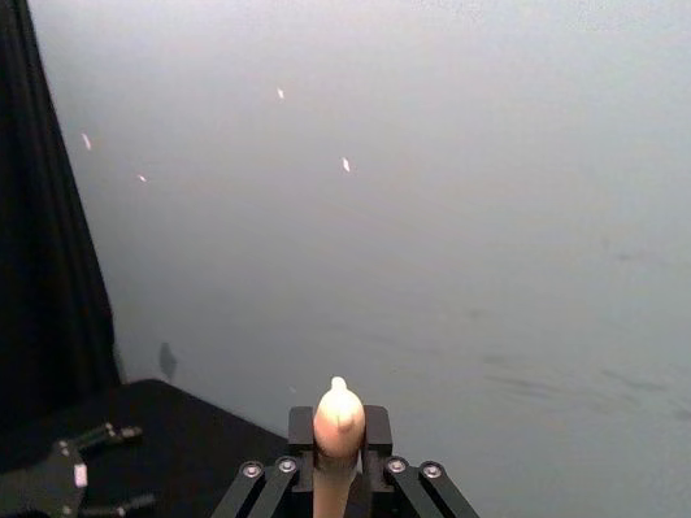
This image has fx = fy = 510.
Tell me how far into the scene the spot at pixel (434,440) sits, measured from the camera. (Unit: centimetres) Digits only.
52.1
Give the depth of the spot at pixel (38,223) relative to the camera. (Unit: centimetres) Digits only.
94.8
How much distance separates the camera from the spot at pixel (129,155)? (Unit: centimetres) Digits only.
80.5
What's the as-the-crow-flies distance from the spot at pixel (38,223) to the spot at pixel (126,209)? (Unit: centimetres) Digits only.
23.6
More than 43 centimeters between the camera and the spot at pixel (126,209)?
Yes.
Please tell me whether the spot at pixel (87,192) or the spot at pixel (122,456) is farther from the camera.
spot at pixel (87,192)
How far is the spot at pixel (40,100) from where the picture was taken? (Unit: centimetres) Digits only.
93.2
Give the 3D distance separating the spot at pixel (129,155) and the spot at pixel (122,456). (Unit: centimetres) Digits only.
46.0
